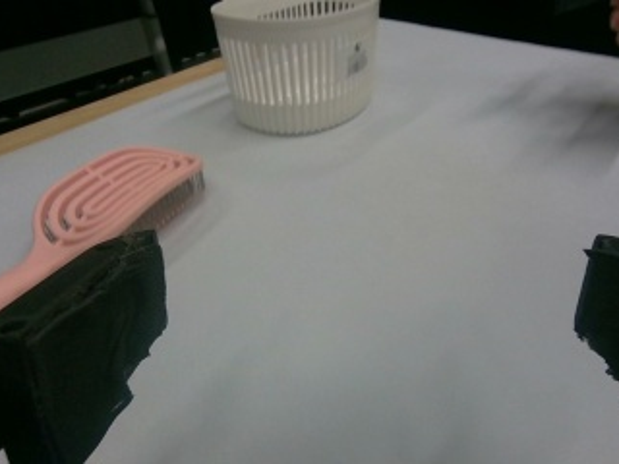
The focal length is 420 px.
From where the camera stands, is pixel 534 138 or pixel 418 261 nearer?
pixel 418 261

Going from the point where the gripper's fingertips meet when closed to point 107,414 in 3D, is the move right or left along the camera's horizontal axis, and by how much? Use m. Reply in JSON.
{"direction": "left", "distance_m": 0.048}

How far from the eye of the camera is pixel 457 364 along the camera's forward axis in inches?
7.99

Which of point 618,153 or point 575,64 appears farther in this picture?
point 575,64

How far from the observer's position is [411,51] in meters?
0.55

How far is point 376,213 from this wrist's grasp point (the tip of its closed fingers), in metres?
0.19

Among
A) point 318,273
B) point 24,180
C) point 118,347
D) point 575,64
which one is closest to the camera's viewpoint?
point 118,347

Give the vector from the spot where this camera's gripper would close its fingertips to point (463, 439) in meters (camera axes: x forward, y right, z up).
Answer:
(0.063, 0.050, -0.082)

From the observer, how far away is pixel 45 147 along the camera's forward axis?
40.1 centimetres

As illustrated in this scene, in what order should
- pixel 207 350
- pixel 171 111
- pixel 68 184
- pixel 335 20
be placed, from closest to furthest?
pixel 207 350 → pixel 68 184 → pixel 335 20 → pixel 171 111

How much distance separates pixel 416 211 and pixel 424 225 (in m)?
0.02

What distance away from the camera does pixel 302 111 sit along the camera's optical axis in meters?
0.37

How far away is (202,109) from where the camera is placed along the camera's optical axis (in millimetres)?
448

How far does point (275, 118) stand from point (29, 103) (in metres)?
1.68

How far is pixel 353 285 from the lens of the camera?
247 mm

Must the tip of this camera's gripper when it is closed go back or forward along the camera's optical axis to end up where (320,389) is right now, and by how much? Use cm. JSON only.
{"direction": "forward", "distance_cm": 8.5}

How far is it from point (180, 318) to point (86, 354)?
0.587 feet

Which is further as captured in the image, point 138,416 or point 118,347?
point 138,416

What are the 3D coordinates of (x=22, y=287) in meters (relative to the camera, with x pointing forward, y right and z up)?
(0.231, -0.153, -0.030)

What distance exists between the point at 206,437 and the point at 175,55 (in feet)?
7.20

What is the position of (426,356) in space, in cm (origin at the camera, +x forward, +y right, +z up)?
(20.7, 5.9, -6.2)

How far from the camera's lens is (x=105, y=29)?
171.4 centimetres

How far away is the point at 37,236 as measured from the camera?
25.5cm

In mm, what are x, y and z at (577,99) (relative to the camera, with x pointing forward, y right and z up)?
(420, 279, 138)

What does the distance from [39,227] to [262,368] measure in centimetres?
16.3

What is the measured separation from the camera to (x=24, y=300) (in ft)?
0.21

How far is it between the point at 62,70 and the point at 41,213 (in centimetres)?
171.2
